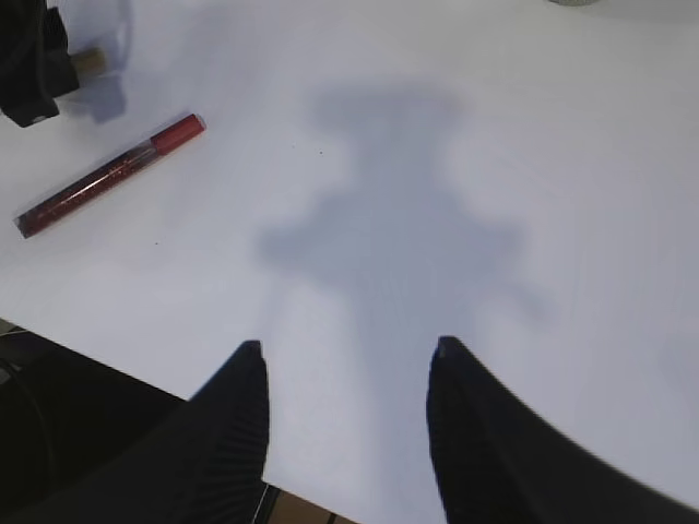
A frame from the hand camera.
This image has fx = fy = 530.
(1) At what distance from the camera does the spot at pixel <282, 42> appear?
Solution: 367mm
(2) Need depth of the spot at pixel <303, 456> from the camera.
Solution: 328mm
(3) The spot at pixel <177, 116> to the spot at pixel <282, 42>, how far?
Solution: 87mm
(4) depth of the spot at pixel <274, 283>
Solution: 343mm
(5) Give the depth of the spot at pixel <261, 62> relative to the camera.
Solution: 364mm
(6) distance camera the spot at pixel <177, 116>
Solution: 356mm
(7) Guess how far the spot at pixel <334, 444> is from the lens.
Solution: 330mm
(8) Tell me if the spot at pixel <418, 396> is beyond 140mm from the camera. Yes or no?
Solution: Yes
